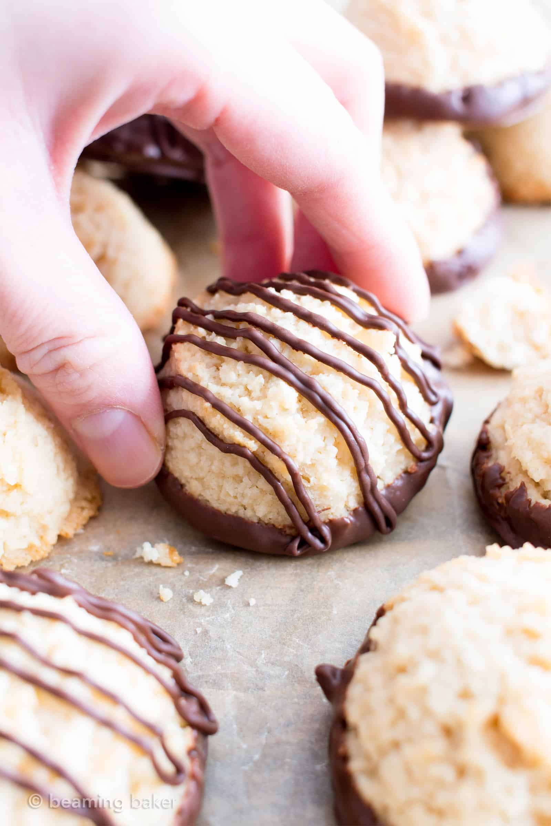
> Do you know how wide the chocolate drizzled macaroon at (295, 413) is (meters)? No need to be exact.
0.05 meters
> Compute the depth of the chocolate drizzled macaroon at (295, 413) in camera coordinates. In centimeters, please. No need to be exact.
19 centimeters
